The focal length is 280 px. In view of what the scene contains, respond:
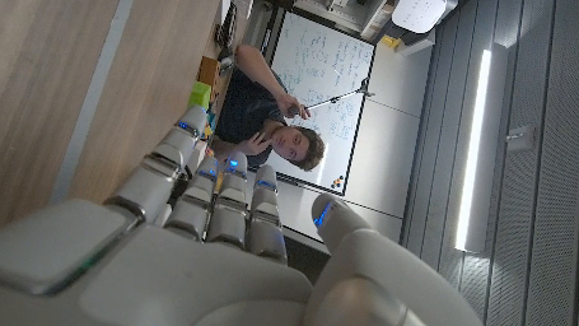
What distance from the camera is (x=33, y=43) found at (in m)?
0.15

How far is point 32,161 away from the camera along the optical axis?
0.560 feet

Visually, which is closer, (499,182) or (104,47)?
(104,47)

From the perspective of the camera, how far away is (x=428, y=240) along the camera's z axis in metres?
2.07

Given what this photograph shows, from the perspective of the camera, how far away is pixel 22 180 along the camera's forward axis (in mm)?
167

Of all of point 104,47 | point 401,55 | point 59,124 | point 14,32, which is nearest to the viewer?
point 14,32

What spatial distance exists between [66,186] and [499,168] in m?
2.03

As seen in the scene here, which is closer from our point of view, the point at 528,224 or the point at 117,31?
the point at 117,31

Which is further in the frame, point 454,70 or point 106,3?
point 454,70

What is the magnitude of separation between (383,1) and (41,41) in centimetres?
228.3

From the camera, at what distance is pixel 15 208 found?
0.17m

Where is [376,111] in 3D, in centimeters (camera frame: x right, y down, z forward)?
(73.6, -40.0, 245.8)

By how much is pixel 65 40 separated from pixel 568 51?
2.11 m

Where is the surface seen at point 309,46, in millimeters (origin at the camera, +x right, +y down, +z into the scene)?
(153, -822, 2219)

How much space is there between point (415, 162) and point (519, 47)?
982 millimetres

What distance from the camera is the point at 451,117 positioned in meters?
2.23

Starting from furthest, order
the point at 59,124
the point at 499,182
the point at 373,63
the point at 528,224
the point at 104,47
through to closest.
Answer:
the point at 373,63
the point at 499,182
the point at 528,224
the point at 104,47
the point at 59,124

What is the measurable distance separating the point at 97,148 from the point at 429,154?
2469mm

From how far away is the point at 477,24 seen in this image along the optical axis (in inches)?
88.45

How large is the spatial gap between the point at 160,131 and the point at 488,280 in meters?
1.83

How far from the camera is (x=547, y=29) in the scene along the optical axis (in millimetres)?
1670

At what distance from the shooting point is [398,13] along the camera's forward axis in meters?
2.00

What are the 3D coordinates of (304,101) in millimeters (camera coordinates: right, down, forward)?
(111, -422, 2142)
